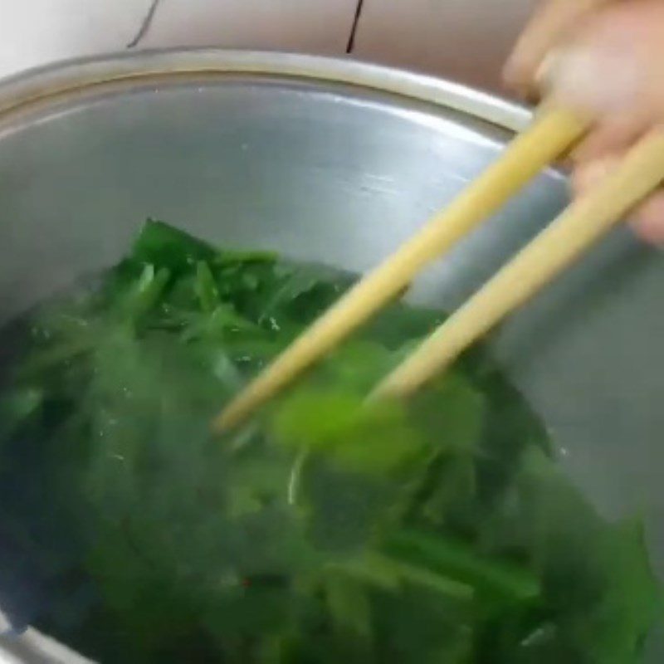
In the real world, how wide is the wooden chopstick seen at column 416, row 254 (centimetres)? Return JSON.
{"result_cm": 0.8}
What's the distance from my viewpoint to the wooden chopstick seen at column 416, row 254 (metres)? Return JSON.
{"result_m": 0.524}
